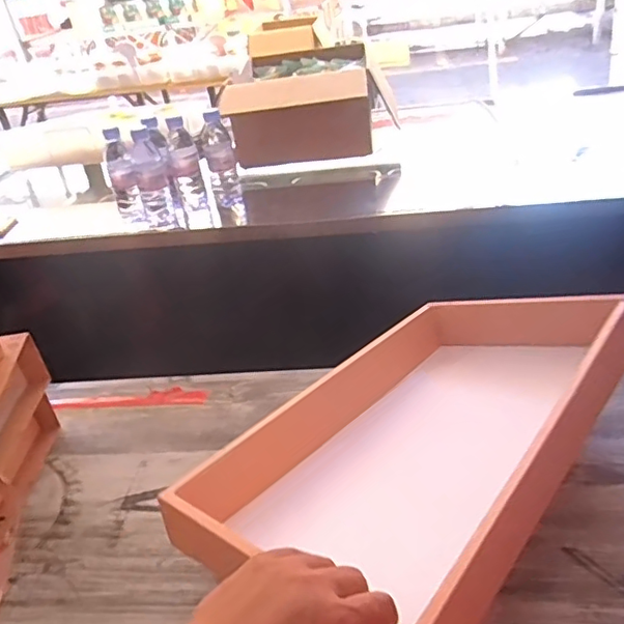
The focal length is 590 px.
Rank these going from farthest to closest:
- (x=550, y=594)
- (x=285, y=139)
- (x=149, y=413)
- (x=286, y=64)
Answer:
1. (x=286, y=64)
2. (x=285, y=139)
3. (x=149, y=413)
4. (x=550, y=594)

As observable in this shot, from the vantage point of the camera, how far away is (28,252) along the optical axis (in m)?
1.165

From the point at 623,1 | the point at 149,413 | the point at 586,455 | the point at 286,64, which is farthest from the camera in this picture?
the point at 623,1

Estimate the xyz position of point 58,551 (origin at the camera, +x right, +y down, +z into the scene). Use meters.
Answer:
(-0.271, 0.257, 0.629)

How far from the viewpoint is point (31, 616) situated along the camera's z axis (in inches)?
22.43

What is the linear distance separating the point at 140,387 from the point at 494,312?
1.676ft

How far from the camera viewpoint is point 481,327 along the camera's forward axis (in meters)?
0.796

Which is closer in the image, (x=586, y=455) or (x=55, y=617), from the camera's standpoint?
(x=55, y=617)

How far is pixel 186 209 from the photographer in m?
1.185

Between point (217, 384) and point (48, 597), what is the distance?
33.8 cm

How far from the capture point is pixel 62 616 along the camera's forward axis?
1.856ft

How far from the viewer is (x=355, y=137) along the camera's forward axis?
1.275m

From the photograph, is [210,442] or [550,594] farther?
[210,442]

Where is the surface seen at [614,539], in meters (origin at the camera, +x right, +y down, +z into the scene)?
(0.286, 0.215, 0.556)

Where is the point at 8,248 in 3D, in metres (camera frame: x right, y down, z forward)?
(-0.615, -0.129, 1.192)

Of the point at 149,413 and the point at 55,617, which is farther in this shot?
the point at 149,413

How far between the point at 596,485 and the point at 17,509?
0.636 m

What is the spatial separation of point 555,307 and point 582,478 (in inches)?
8.13

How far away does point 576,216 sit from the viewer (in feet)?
3.443

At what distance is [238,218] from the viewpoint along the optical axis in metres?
1.198

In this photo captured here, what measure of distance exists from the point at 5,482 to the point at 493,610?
0.526 meters

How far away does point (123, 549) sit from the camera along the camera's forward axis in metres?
0.621

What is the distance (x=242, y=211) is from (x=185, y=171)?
139mm
